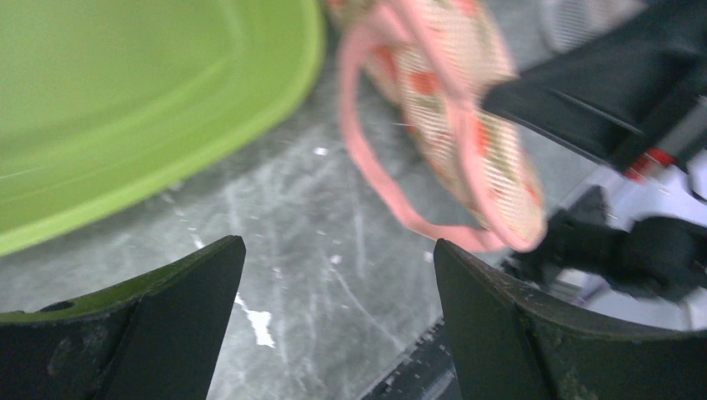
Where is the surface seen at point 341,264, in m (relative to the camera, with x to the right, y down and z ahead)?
(-0.010, 0.055, 0.319)

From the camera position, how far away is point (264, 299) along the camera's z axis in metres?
0.289

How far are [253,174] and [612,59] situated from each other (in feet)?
0.752

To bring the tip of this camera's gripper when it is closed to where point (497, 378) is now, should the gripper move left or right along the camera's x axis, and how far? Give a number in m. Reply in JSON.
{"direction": "right", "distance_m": 0.041}

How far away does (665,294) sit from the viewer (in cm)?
35.8

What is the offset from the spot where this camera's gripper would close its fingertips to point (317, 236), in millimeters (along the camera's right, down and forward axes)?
(-24, 11, 155)

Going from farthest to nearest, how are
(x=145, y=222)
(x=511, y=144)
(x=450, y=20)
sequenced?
1. (x=145, y=222)
2. (x=511, y=144)
3. (x=450, y=20)

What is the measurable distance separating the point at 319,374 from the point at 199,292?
25.0 centimetres

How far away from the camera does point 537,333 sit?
6.7 centimetres

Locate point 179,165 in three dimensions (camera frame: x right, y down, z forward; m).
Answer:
(-0.085, -0.018, 0.177)

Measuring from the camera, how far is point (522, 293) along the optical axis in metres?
0.089

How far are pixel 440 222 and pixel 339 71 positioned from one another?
17.9cm

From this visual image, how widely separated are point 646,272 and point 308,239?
340 millimetres

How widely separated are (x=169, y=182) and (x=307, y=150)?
0.428ft

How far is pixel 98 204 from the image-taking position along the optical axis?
0.527ft

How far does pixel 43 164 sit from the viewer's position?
211mm

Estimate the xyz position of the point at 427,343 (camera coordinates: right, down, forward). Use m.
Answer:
(0.079, 0.150, 0.380)

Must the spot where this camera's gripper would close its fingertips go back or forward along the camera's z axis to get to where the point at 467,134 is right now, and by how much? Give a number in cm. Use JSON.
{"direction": "forward", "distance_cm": 6.1}

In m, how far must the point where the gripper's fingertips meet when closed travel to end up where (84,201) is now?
0.116

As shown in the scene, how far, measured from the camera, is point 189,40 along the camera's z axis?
23.9 centimetres

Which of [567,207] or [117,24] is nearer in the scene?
[117,24]

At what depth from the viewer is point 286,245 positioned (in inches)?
11.51

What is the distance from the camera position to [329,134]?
299mm

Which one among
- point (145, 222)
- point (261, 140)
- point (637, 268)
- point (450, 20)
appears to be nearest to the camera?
point (450, 20)

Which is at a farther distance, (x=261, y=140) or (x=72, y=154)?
(x=261, y=140)
